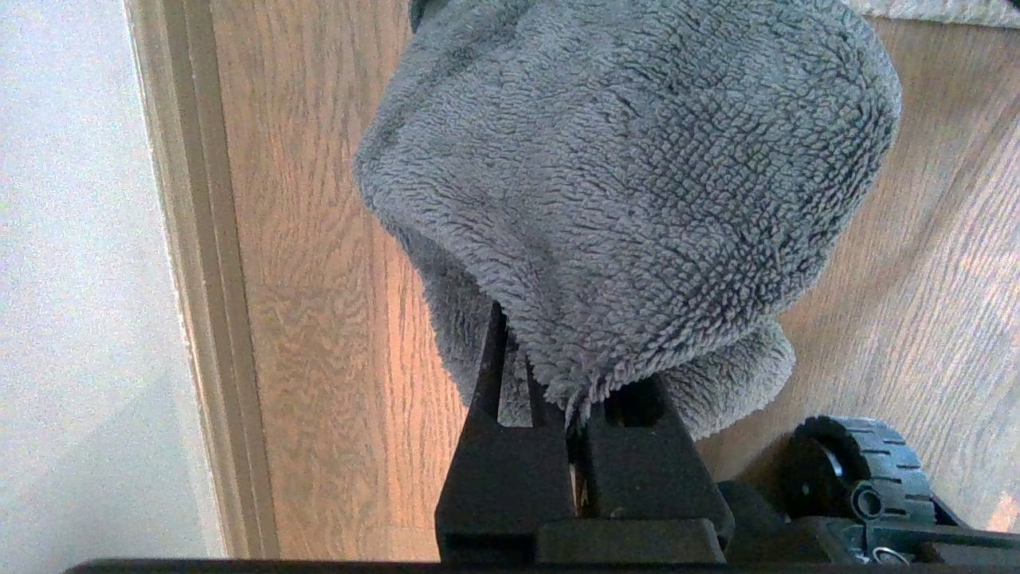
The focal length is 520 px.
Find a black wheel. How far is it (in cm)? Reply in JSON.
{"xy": [855, 477], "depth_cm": 44.4}
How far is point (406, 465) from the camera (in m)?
0.60
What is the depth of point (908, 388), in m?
0.54
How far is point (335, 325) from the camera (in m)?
0.53
